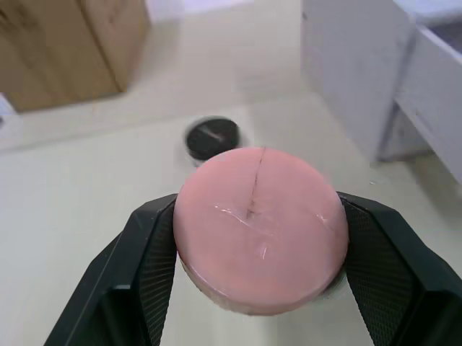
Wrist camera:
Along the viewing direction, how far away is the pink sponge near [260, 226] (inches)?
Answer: 3.1 in.
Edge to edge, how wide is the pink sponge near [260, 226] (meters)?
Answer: 0.050 m.
